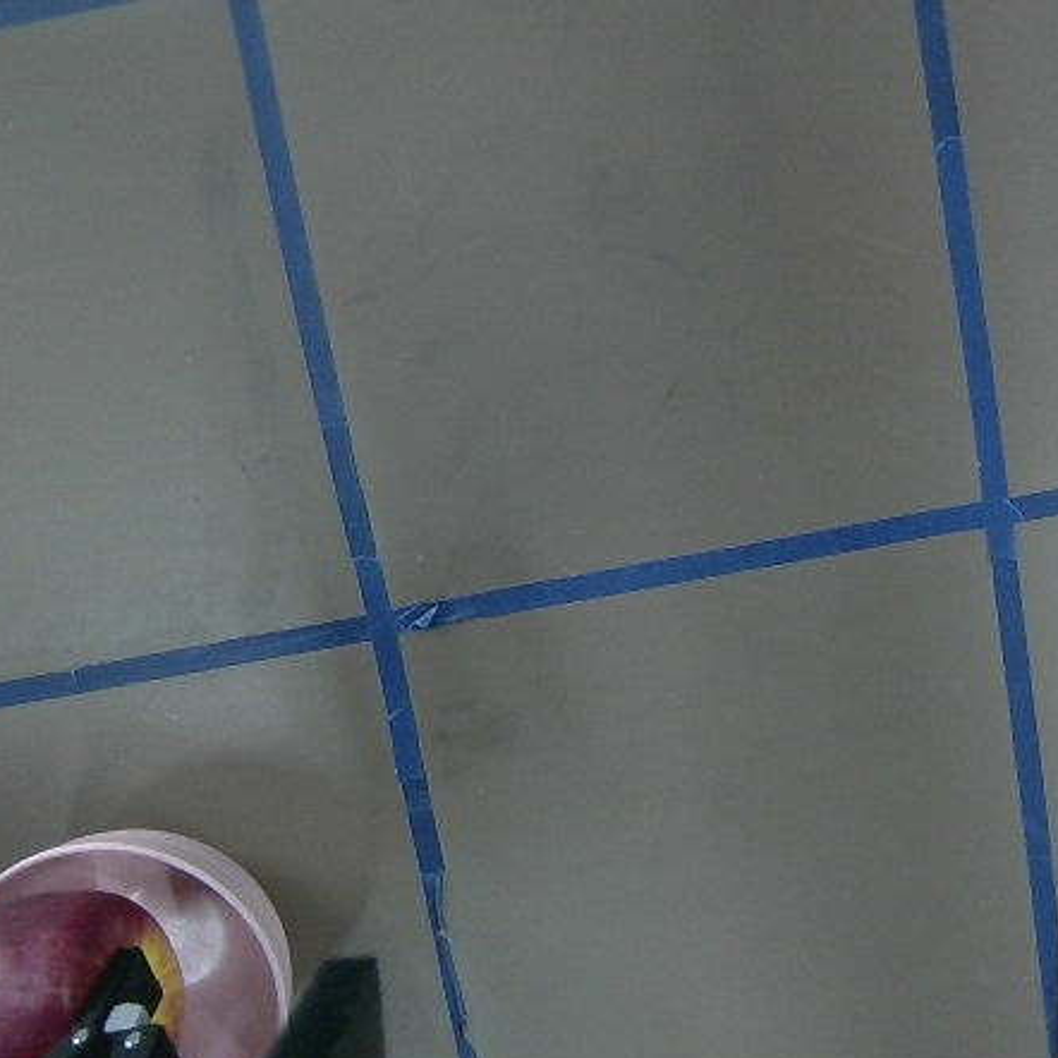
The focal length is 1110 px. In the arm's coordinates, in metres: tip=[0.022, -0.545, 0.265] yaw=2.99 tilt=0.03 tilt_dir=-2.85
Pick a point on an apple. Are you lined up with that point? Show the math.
Apple: pixel (5, 987)
Going straight down, the gripper lands at: (650, 666)
Offset right in the picture ~ -0.197 m
Offset up in the picture ~ -0.075 m
Picture right, in the arm's axes = (cos(yaw), sin(yaw)) = (cos(2.99), sin(2.99)) = (-0.989, 0.151)
Picture up, in the arm's axes = (-sin(yaw), cos(yaw)) = (-0.151, -0.989)
Move = offset right * picture right + offset up * picture up = -0.197 * (-0.989, 0.151) + (-0.075) * (-0.151, -0.989) = (0.206, 0.044) m
New position = tip + move = (0.022, -0.545) + (0.206, 0.044) = (0.228, -0.501) m
Distance to move = sqrt(0.206**2 + 0.044**2) = 0.211 m
Lined up (within 0.02 m)? 0.211 >= 0.02, so no
